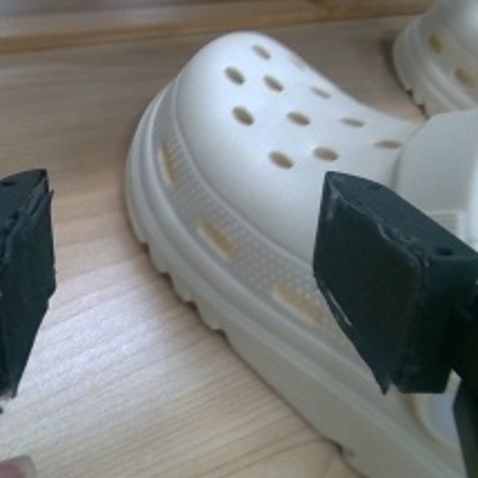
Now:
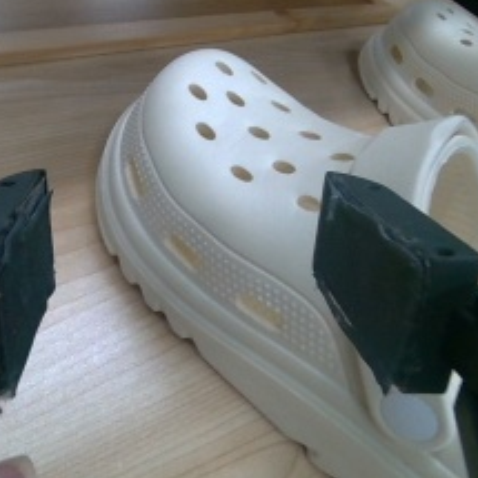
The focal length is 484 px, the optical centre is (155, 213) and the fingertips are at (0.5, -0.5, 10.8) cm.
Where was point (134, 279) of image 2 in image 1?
[164, 267]
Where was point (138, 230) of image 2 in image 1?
[170, 217]
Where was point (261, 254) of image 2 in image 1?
[300, 244]
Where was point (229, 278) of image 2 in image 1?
[266, 269]
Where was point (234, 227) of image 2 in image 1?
[272, 215]
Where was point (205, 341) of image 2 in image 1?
[238, 333]
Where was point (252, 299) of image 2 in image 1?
[290, 290]
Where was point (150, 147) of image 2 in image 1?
[184, 132]
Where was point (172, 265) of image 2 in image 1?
[205, 254]
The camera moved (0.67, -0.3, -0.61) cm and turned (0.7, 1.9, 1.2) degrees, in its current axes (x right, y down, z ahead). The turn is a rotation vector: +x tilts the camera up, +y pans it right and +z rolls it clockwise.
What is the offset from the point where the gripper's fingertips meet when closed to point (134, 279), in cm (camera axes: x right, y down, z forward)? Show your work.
Same point in image 1: (164, 267)
Lens distortion: small
Corrected for the turn = (164, 267) rotated by (-0.7, -1.9, -1.2) degrees = (149, 273)
Shift in x = 149 - 134 = 15 px
Pixels from centre = 149 - 155 = -6 px
Depth = (focal length * move right - pixels from centre * move ahead) / shift = (484 * 0.67 - (-6) * (-0.61)) / 15 = (324.28 - 3.66) / 15 = 320.62 / 15 = 21.4 cm
Right of the camera = (x - centre x) * depth / focal length = (134 - 155) * 21.4 / 484 = -0.9 cm
Down from the camera = (y - centre y) * depth / focal length = (279 - 213) * 21.4 / 484 = 2.9 cm
From the fingertips = (right, down, depth) - fingertips = (-0.9, 2.9, 21.4) - (0.5, -0.5, 10.8) = (-1.4, 3.4, 10.6) cm
Between the fingers? no
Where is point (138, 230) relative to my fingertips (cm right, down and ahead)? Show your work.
Same point in image 1: (170, 217)
Lens distortion: small
Corrected for the turn = (170, 217) rotated by (-0.7, -1.9, -1.2) degrees = (154, 223)
Shift in x = 154 - 138 = 16 px
Pixels from centre = 154 - 155 = -1 px
Depth = (focal length * move right - pixels from centre * move ahead) / shift = (484 * 0.67 - (-1) * (-0.61)) / 16 = (324.28 - 0.61) / 16 = 323.67 / 16 = 20.2 cm
Right of the camera = (x - centre x) * depth / focal length = (138 - 155) * 20.2 / 484 = -0.7 cm
Down from the camera = (y - centre y) * depth / focal length = (230 - 213) * 20.2 / 484 = 0.7 cm
From the fingertips = (right, down, depth) - fingertips = (-0.7, 0.7, 20.2) - (0.5, -0.5, 10.8) = (-1.2, 1.2, 9.4) cm
Between the fingers? no
